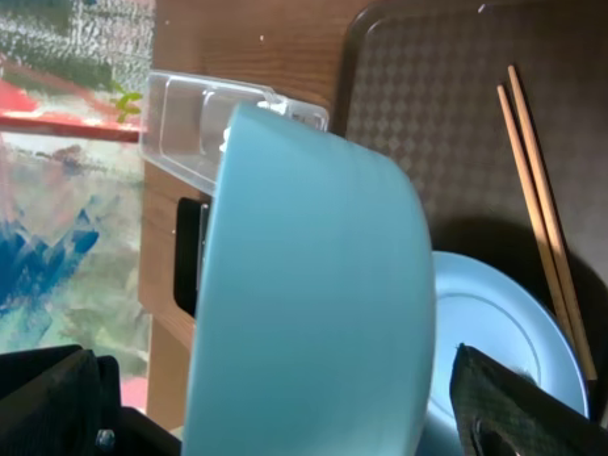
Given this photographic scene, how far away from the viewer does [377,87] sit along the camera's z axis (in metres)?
0.439

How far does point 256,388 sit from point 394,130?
385 millimetres

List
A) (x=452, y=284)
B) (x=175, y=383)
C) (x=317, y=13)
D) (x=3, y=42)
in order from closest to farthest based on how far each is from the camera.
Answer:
(x=452, y=284) < (x=317, y=13) < (x=3, y=42) < (x=175, y=383)

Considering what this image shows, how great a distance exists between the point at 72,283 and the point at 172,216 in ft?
0.924

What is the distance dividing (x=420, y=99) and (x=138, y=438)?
365mm

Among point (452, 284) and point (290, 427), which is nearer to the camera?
point (290, 427)

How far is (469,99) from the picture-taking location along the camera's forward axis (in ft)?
1.215

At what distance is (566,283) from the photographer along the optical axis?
321mm

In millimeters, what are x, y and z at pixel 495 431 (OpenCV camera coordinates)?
(38, 40, 85)

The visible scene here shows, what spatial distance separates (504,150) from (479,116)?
37 millimetres

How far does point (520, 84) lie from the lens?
34.0 cm

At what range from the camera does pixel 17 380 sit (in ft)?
0.462

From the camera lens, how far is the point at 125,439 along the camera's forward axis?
0.466 feet

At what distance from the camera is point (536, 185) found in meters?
0.335

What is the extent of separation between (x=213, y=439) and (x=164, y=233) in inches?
31.19

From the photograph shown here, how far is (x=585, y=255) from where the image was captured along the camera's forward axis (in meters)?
0.314

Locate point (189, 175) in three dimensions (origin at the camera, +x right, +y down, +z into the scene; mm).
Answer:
(-169, -78, 623)

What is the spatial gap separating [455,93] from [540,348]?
0.219 meters

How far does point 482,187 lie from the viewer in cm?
36.6

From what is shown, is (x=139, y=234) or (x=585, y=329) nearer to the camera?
(x=585, y=329)

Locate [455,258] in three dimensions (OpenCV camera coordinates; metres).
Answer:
(0.120, 0.024, 0.346)

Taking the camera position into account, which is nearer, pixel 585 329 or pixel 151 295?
pixel 585 329

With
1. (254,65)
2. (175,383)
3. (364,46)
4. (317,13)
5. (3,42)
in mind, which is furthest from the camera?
(175,383)
